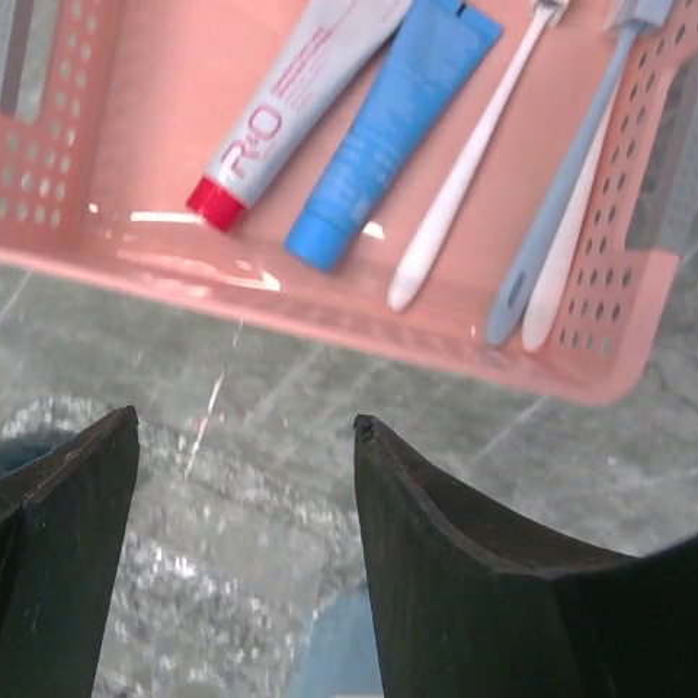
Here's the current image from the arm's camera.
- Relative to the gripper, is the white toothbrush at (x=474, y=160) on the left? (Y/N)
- N
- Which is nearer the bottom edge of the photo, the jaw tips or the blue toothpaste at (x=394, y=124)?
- The jaw tips
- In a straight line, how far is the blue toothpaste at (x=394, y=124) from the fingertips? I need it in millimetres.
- About 214 millimetres
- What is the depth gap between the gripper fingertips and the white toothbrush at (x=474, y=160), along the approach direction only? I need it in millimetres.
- About 195 millimetres
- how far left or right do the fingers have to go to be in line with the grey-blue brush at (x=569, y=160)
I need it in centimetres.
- 15.1 centimetres to the right
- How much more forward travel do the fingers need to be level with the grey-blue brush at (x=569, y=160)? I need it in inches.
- About 7.1 inches
